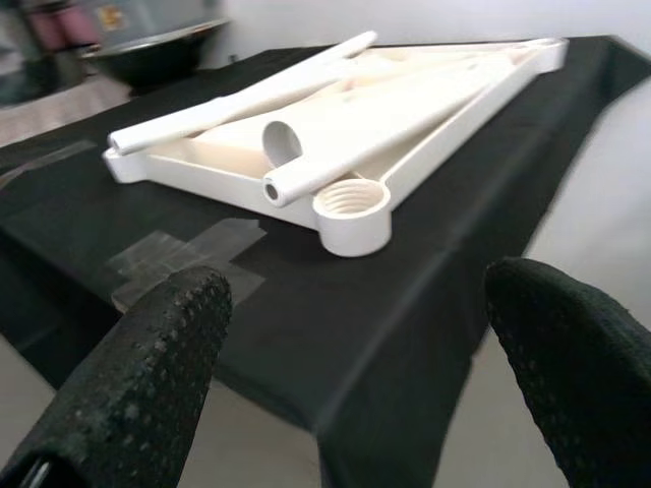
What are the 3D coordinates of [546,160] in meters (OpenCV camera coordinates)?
(0.211, -0.082, 0.405)

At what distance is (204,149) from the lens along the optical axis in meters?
0.44

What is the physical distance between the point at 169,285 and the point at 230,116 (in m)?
0.43

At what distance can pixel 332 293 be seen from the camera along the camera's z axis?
26.4 centimetres

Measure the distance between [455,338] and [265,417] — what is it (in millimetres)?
143

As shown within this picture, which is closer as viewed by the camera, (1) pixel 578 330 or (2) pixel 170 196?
(1) pixel 578 330

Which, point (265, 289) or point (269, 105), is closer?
point (265, 289)

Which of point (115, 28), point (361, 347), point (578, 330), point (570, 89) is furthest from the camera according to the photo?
point (115, 28)

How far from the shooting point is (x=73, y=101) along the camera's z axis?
3.455 ft

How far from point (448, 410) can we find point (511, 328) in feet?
0.74

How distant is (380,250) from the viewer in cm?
29.0

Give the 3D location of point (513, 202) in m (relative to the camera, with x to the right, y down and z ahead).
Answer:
(0.154, -0.035, 0.349)

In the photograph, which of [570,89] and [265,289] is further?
[570,89]

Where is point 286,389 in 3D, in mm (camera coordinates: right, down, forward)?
(-22, 75, 213)

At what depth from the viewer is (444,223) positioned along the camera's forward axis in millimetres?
306

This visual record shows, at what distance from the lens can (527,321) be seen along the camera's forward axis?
84 mm

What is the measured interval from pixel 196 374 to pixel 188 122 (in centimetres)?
42.2

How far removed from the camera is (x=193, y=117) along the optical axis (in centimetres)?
45.3

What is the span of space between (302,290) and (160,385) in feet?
0.68

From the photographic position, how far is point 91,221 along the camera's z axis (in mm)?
410

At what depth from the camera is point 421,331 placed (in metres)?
0.26

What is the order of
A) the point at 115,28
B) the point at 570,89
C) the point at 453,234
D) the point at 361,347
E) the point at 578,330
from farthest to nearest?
the point at 115,28
the point at 570,89
the point at 453,234
the point at 361,347
the point at 578,330

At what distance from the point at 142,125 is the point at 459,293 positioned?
346 mm
